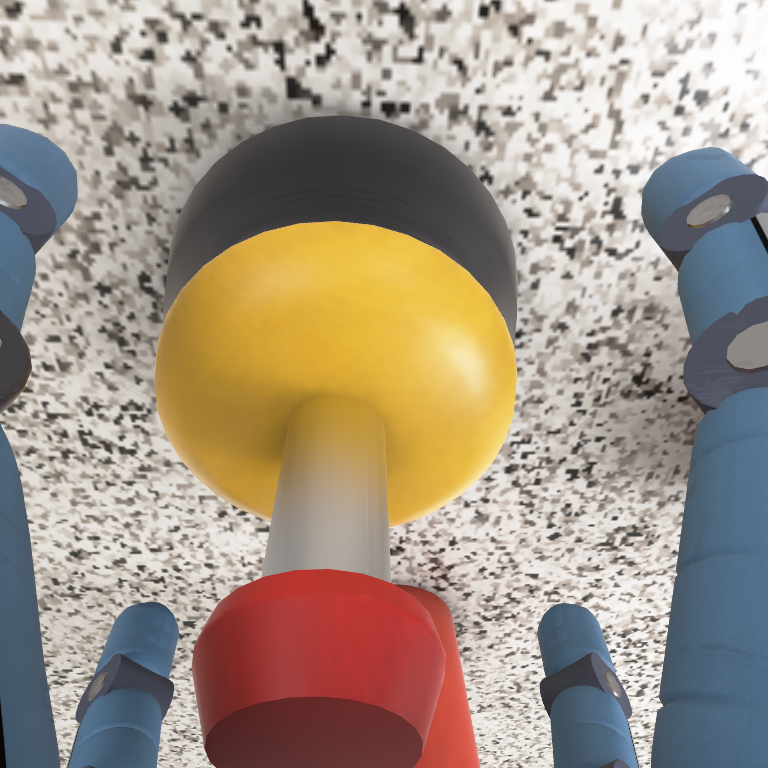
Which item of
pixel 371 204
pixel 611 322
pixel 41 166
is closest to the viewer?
pixel 41 166

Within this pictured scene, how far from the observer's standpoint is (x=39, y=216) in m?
0.09

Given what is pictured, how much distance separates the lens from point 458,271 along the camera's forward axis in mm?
109

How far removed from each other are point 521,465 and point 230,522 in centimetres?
11.7

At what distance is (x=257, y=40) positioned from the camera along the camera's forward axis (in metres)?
0.14

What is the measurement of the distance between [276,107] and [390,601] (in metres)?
0.12

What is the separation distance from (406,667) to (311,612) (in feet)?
0.04

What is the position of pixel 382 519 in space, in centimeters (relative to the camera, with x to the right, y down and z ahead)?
(0.0, 2.2, 9.3)

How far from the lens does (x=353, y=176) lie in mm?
121

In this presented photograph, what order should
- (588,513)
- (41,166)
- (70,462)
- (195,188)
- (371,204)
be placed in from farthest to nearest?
(588,513), (70,462), (195,188), (371,204), (41,166)

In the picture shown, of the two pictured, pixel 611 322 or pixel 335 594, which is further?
pixel 611 322

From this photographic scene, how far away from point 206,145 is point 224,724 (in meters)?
0.13

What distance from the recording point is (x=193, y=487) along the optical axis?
0.716ft

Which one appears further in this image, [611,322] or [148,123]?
[611,322]

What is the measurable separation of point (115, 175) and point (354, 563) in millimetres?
127

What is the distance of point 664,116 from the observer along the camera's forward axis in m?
0.15

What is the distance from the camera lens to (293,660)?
0.208 feet

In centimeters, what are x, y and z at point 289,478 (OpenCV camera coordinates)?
(-1.6, 1.6, 9.6)

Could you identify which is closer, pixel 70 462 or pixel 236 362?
pixel 236 362

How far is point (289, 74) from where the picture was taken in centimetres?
14.0

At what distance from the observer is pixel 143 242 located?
0.16 meters

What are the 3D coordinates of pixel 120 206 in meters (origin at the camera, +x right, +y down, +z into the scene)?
(-0.072, -0.049, 0.157)
